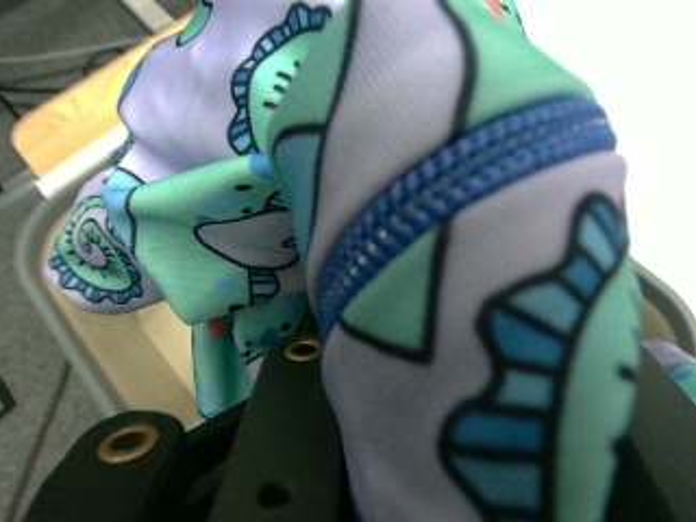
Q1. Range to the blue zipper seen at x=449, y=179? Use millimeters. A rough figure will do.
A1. 54

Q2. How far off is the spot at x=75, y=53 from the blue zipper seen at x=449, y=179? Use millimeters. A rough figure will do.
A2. 1682

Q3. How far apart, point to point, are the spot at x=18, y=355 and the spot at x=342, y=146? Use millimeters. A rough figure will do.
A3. 1250

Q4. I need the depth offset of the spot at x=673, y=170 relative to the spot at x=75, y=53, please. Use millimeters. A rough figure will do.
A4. -1122

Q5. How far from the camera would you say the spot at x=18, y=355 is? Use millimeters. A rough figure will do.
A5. 1071

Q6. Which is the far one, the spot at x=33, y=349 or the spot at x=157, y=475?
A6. spot at x=33, y=349

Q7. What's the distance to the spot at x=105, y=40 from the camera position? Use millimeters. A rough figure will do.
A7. 1423

